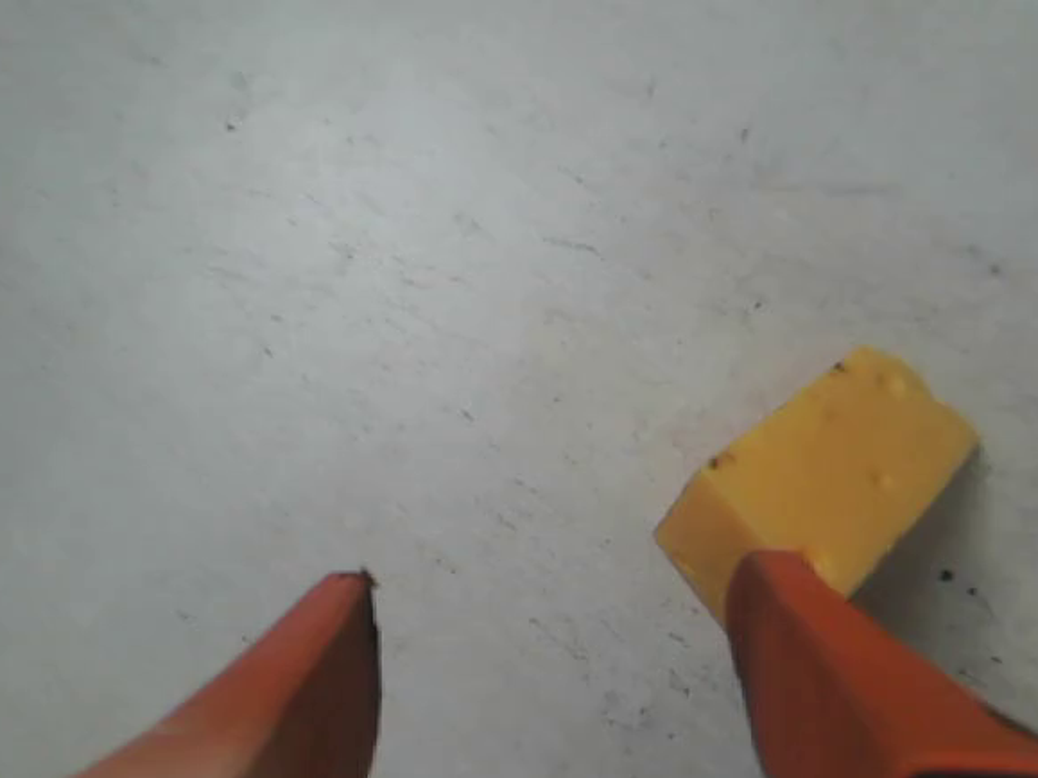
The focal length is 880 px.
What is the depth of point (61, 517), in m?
0.23
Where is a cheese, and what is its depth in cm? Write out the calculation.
Location: (827, 466)
Edge pixels: (750, 428), (880, 559)
Size in the image = sqrt((880 - 750)^2 + (559 - 428)^2) = 185 px
True size ≈ 3.3 cm
Depth = focal length * true size / size in the image = 880 * 3.3 / 185 = 15.7 cm
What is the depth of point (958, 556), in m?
0.19
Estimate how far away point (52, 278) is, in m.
0.25
